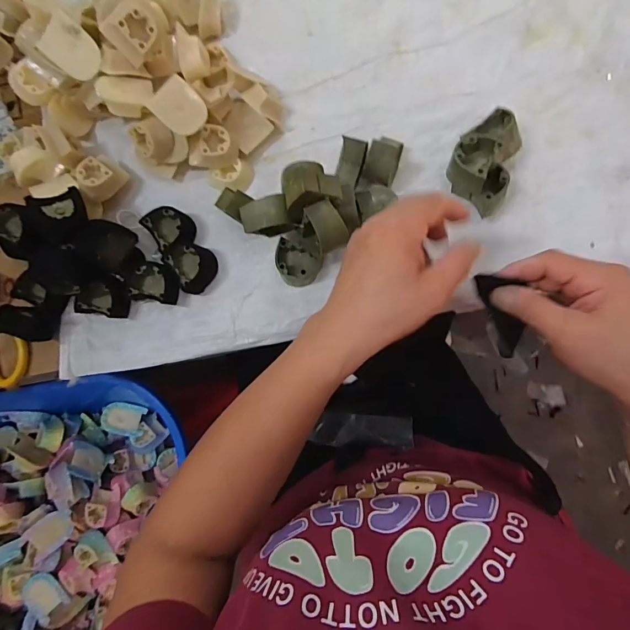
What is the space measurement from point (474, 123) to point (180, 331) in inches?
14.78

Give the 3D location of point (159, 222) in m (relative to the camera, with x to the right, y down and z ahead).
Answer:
(-0.166, -0.098, 0.432)

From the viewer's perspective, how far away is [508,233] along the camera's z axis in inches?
15.64

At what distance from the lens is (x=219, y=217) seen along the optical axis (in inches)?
17.48

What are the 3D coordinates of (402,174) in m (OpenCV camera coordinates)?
(0.091, -0.146, 0.422)

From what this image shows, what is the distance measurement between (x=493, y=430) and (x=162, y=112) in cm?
49.1

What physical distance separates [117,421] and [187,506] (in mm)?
348

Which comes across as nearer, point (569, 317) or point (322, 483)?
point (569, 317)

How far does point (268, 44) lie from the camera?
44.6cm

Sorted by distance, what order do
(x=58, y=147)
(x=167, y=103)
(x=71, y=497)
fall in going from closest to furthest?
1. (x=167, y=103)
2. (x=58, y=147)
3. (x=71, y=497)

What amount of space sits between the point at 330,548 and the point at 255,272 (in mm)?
277

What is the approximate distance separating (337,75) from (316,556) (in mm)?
442

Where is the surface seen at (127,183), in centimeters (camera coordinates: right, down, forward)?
(-21.4, -15.0, 46.3)

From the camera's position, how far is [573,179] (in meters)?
0.394

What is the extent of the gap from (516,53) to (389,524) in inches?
17.85

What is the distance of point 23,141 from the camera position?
0.457 m

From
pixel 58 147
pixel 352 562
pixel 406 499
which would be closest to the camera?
pixel 352 562

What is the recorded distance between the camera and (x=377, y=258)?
0.867 feet

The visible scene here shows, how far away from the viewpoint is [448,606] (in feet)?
0.655

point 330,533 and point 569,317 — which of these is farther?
point 569,317

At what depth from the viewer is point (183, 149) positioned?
1.368 ft

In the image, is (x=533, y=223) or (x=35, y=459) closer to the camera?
(x=533, y=223)

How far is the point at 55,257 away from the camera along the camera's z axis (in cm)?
40.7
